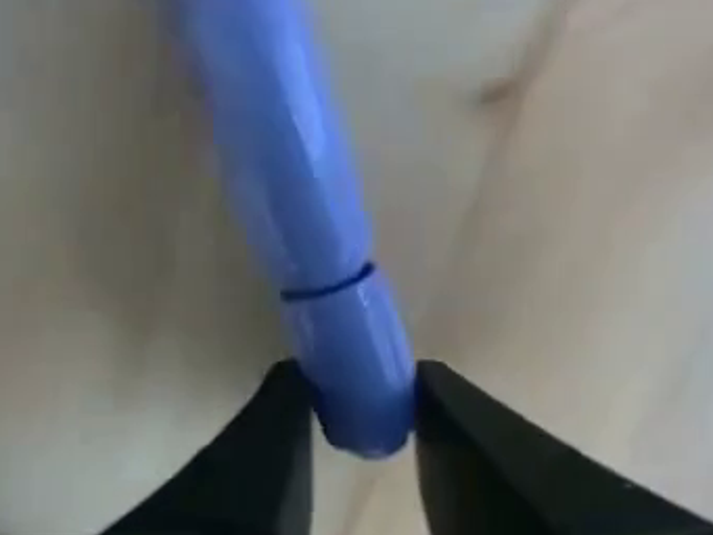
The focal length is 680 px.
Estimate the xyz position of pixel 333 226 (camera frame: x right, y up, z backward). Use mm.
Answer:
(-3, 6, -93)

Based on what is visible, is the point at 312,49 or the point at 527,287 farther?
the point at 527,287

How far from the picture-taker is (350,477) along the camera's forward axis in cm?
11.5

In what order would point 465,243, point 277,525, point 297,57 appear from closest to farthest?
point 277,525
point 297,57
point 465,243

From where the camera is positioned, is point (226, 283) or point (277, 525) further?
point (226, 283)

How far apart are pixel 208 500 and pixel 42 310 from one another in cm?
5.1

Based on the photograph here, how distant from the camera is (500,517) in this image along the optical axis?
0.237ft

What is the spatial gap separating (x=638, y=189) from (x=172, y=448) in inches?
3.37

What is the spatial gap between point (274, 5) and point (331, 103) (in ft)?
0.05

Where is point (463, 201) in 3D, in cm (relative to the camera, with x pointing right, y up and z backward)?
(1.6, 1.0, -10.7)

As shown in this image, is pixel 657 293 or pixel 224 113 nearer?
pixel 224 113

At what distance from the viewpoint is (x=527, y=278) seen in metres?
0.11

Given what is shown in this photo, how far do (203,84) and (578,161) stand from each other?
0.06 m

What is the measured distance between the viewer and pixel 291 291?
0.312 ft

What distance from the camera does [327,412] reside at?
0.10 m

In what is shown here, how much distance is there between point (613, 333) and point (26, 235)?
0.10m

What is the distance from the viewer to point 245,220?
0.316 feet

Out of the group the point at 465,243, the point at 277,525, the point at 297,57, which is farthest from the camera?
the point at 465,243

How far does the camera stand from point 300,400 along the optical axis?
0.09 m

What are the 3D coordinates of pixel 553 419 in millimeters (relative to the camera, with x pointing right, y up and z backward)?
(34, -26, -121)

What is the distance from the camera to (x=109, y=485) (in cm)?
10.7

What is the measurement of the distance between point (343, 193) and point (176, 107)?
0.088 ft

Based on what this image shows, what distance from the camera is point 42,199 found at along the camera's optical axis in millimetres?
94
